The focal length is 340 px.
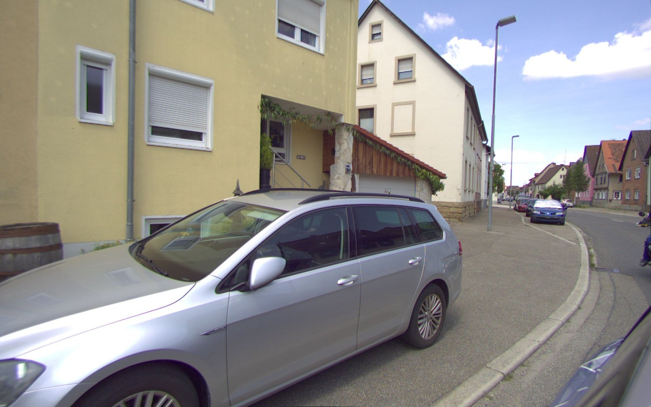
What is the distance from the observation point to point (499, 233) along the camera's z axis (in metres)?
12.8

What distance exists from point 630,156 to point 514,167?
2511cm

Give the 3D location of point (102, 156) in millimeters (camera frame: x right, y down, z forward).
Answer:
(-3724, -702, 5728)

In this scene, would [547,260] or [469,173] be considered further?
[469,173]

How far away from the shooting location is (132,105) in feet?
19.3

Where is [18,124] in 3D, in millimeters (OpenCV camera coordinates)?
(-4490, -1072, 5001)

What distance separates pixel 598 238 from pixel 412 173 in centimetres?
817

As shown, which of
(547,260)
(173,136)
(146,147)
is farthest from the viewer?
(547,260)

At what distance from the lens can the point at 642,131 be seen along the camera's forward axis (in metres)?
45.1

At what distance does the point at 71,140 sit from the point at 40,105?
0.61 meters

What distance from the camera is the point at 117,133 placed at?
19.2ft

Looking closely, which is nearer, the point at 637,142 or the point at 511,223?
the point at 511,223

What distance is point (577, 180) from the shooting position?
6252cm

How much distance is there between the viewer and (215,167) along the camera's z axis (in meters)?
7.04

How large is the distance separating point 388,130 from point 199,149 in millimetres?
14451

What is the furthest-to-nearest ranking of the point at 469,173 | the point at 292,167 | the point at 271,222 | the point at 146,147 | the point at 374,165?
the point at 469,173 → the point at 374,165 → the point at 292,167 → the point at 146,147 → the point at 271,222

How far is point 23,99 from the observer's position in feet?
16.5

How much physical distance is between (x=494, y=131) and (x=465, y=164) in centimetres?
491

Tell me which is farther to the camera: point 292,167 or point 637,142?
point 637,142

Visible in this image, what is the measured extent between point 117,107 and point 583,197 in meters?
89.0

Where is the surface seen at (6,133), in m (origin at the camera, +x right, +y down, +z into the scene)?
(-4.62, -0.93, 4.94)

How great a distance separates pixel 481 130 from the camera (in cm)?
2858

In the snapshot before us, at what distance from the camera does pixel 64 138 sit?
213 inches
